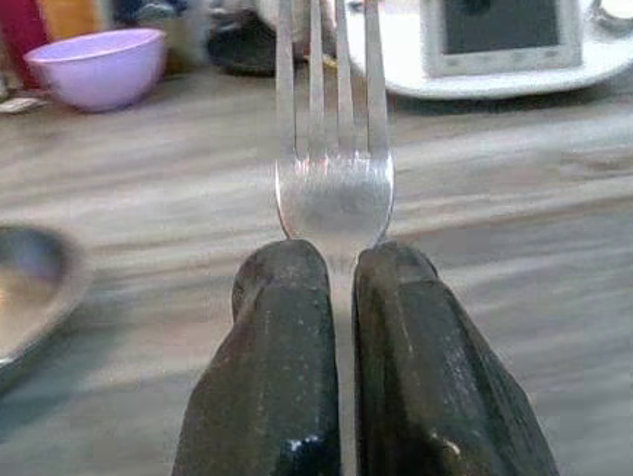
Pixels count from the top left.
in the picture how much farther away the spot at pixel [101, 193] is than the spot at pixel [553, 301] 16.1 cm
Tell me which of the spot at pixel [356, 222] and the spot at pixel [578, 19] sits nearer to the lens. The spot at pixel [356, 222]
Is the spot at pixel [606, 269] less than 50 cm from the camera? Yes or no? Yes
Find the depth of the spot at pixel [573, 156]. 38.8 cm
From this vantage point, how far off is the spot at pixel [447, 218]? 33.6 cm
